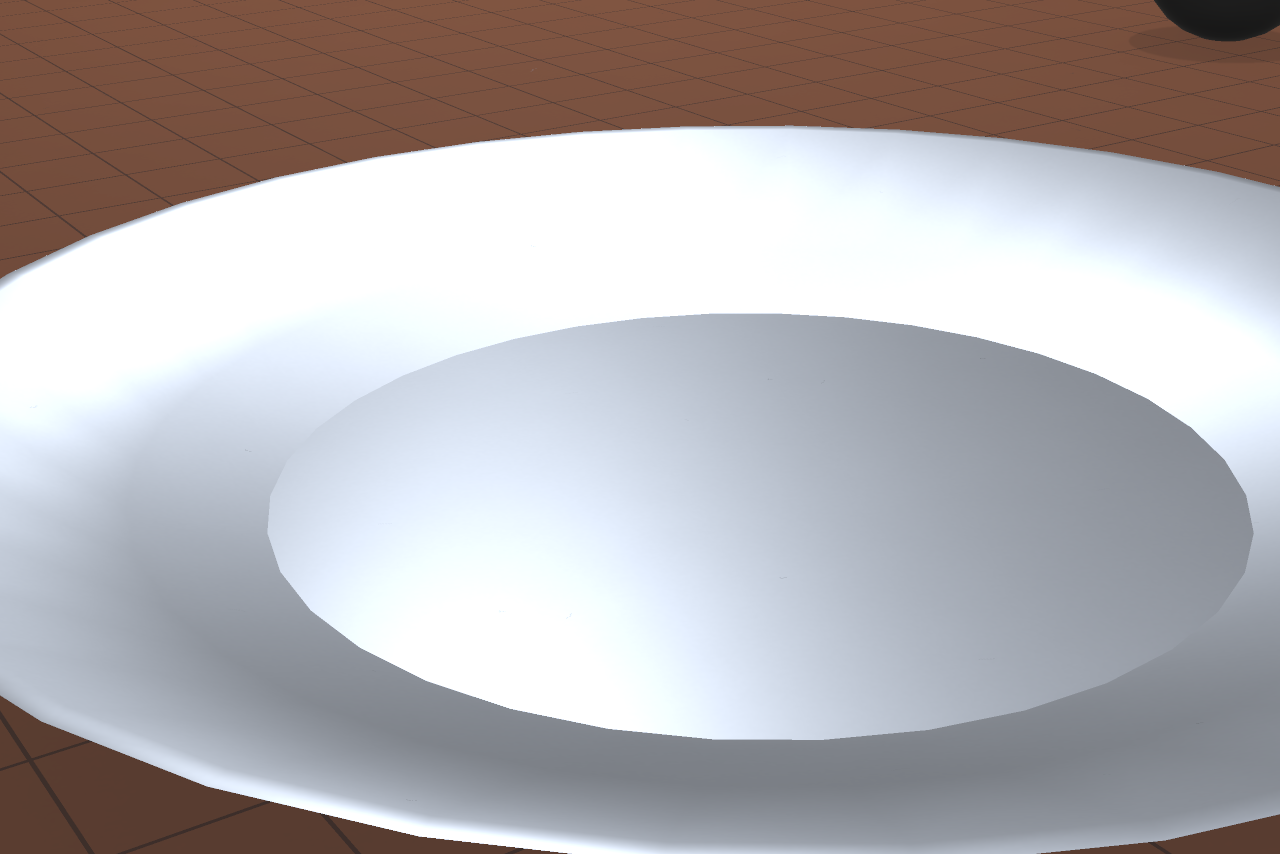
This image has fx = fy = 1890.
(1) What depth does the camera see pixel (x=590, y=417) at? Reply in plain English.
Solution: That's 289 mm.
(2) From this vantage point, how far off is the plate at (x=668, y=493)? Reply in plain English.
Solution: Roughly 264 mm from the viewpoint.
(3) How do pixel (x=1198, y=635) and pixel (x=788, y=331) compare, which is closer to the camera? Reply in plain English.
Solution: That would be pixel (x=1198, y=635).
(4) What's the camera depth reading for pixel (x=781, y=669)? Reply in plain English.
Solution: Depth: 220 mm.
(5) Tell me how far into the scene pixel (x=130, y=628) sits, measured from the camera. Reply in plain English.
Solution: About 211 mm.
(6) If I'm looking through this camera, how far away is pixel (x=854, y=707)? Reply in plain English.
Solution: The camera is 212 mm from pixel (x=854, y=707).
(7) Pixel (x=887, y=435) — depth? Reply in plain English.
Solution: Pixel (x=887, y=435) sits about 281 mm away.
